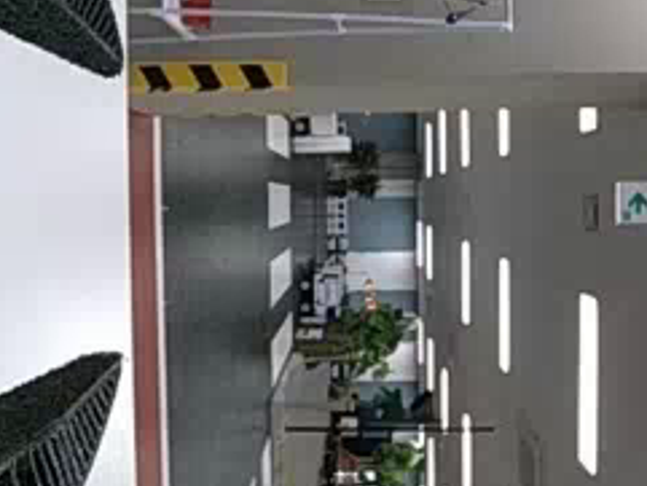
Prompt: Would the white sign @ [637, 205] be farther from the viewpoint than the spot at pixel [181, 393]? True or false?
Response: false

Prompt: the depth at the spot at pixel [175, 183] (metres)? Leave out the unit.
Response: 3.51

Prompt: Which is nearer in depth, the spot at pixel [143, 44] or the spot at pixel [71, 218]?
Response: spot at pixel [71, 218]

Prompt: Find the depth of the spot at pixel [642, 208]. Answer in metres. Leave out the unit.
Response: 2.94

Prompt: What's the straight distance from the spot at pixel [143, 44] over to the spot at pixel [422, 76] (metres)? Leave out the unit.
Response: 1.02

